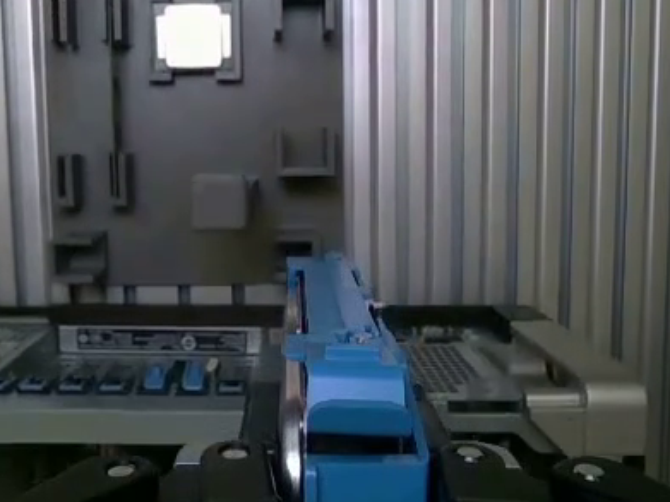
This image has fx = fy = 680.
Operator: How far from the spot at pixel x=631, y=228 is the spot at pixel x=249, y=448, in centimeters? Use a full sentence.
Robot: The segment joining the spot at pixel x=249, y=448 and the spot at pixel x=631, y=228 has a length of 45 centimetres.
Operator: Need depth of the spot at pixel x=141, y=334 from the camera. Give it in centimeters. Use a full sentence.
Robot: The spot at pixel x=141, y=334 sits 47 centimetres from the camera.
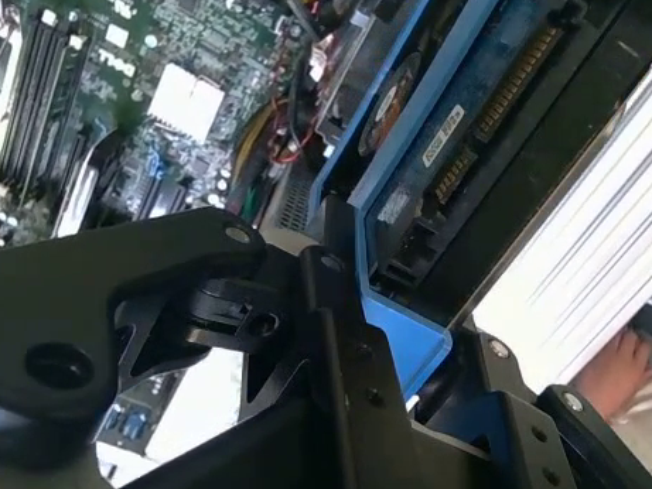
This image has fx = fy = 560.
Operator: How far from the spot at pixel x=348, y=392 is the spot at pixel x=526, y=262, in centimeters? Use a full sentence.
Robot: The segment joining the spot at pixel x=526, y=262 and the spot at pixel x=348, y=392 has a length of 46 centimetres.
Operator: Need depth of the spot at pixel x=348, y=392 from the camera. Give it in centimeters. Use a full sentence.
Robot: The spot at pixel x=348, y=392 sits 8 centimetres from the camera.
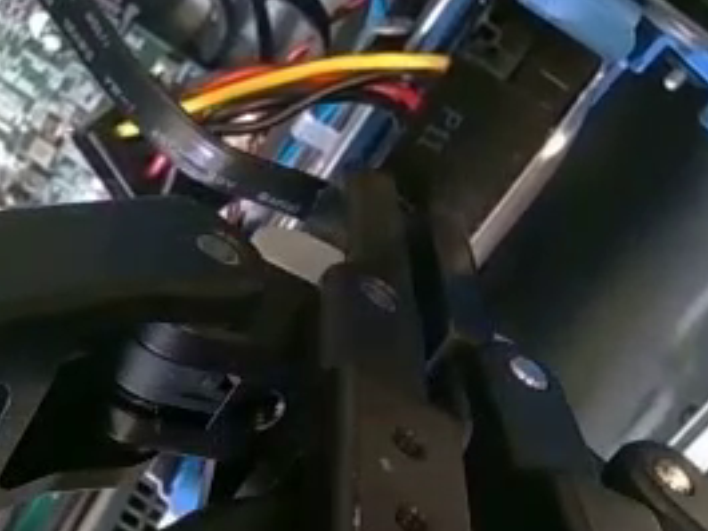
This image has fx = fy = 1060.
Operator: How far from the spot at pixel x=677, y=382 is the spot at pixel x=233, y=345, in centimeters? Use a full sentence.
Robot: The segment joining the spot at pixel x=233, y=345 and the spot at pixel x=677, y=382 has a length of 10 centimetres.
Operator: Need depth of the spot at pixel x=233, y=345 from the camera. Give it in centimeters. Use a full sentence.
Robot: The spot at pixel x=233, y=345 sits 11 centimetres from the camera.
